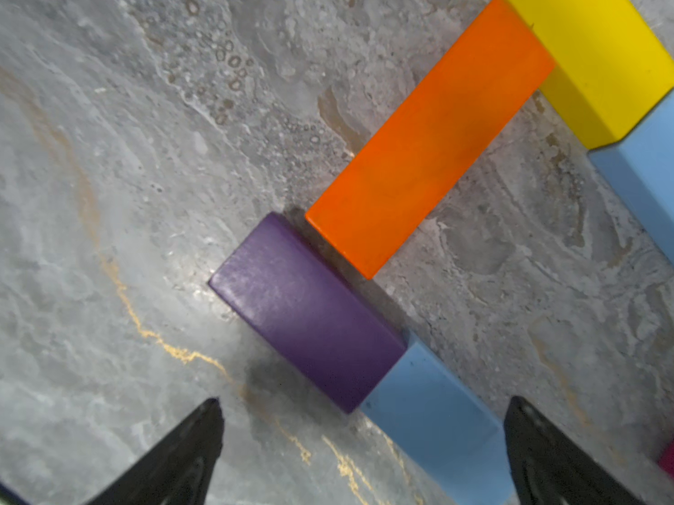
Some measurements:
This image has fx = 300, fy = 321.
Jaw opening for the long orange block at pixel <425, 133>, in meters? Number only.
0.029
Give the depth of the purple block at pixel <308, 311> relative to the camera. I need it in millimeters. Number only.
96
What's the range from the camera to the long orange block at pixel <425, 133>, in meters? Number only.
0.097
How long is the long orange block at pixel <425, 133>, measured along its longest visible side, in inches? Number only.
3.6
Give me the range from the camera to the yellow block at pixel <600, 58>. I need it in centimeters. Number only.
9.9
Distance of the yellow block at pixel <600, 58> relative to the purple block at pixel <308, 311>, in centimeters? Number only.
12.2
